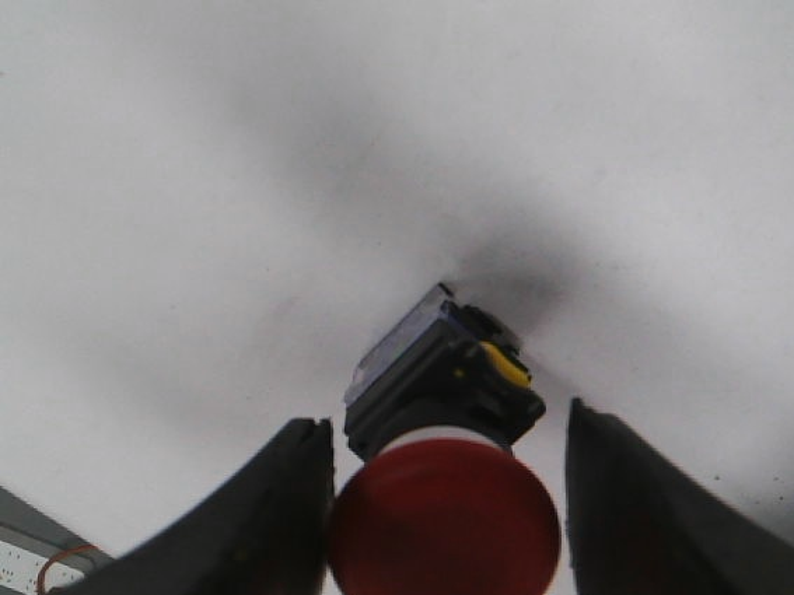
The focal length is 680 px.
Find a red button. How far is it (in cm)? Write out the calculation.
Location: (446, 528)
Edge pixels: (331, 541), (559, 541)
Apparent size = 559 − 331 = 228 px
Actual size ≈ 3.7 cm
Depth = focal length × actual size / apparent size = 680 × 3.7 / 228 = 11.0 cm
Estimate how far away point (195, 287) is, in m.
0.17
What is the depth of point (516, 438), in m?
0.15
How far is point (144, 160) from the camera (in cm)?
16.5
